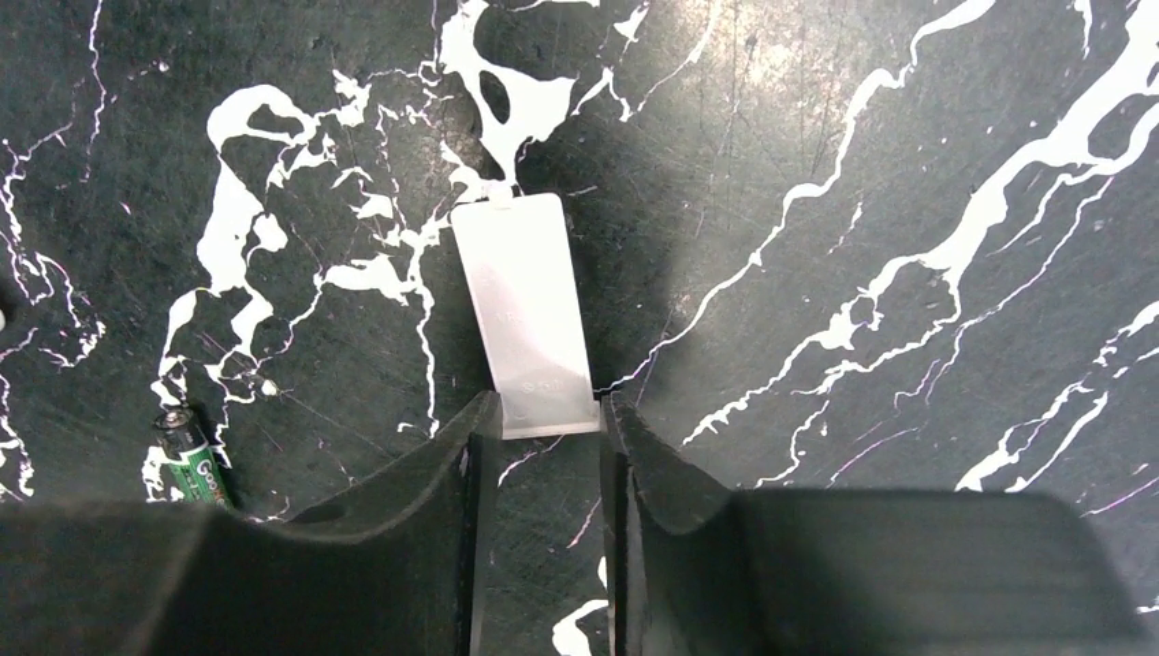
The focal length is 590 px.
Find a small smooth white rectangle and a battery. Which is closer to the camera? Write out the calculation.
Small smooth white rectangle: at (509, 231), depth ≈ 12.8 cm
Battery: at (182, 440), depth ≈ 15.1 cm
Comparison: 12.8 < 15.1
Closer to the camera: small smooth white rectangle
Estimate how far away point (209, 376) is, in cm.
15.1
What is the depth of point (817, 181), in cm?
12.3
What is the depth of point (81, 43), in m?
0.112
